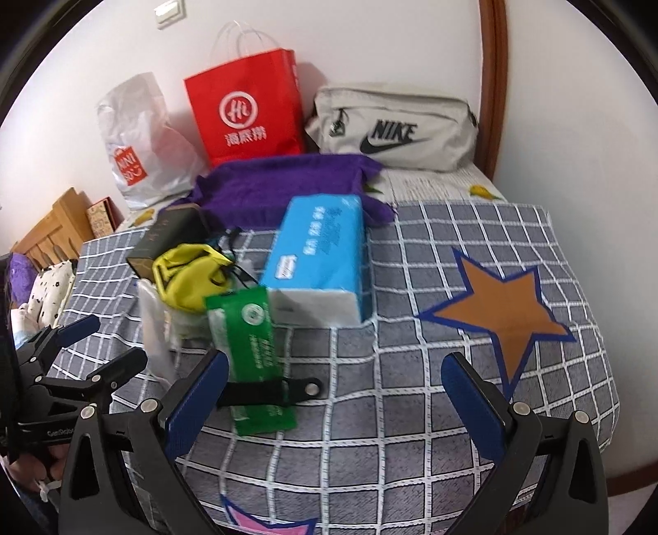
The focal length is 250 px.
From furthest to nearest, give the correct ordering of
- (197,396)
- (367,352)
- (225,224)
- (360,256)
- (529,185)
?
(529,185)
(225,224)
(360,256)
(367,352)
(197,396)

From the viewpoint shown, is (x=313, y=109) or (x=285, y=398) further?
(x=313, y=109)

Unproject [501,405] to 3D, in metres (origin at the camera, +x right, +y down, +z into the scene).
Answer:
(0.056, 0.042, 0.063)

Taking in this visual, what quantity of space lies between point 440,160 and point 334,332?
16.70 inches

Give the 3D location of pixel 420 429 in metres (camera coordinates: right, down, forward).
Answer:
(0.068, 0.117, 0.165)

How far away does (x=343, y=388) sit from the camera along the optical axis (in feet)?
0.662

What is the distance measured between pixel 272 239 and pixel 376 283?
16.5cm

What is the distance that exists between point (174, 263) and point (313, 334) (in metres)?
0.170

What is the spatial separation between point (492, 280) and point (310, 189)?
12.99 inches

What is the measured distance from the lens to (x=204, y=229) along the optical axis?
0.357 meters

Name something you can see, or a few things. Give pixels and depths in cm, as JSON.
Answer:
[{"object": "blue tissue pack", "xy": [320, 262], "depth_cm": 22.5}, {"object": "black strap", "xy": [272, 391], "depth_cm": 19.0}, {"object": "purple towel", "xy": [288, 185], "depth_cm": 44.8}, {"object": "beige Nike bag", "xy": [395, 127], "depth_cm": 42.3}, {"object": "green wipes pack", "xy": [251, 345], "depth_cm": 19.4}, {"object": "grey checked blanket", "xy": [411, 329], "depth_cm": 22.9}]

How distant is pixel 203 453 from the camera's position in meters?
0.164

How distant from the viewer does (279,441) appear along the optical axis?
0.174 metres

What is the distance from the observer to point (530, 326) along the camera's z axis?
20.7cm

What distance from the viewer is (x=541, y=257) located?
0.280 metres

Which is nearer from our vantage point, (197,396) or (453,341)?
(197,396)

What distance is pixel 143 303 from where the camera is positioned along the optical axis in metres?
0.192

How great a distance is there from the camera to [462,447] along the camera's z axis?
150 millimetres
